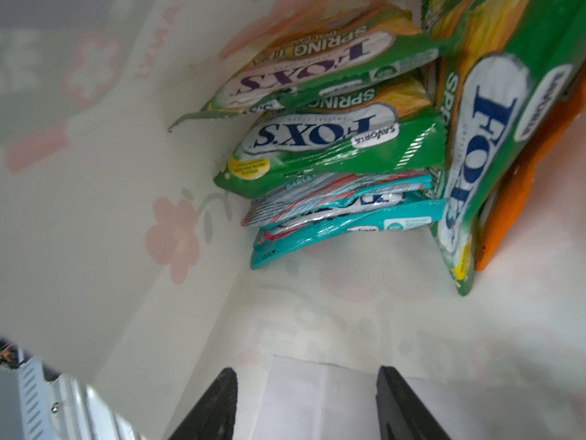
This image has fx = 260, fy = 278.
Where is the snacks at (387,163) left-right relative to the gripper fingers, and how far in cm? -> right: 4.3 cm
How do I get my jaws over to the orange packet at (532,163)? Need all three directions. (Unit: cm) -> right: 9.6 cm, up: 6.3 cm and forward: 4.7 cm
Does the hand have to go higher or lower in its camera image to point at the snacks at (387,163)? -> up
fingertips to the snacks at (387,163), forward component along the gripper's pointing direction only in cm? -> 7.2 cm
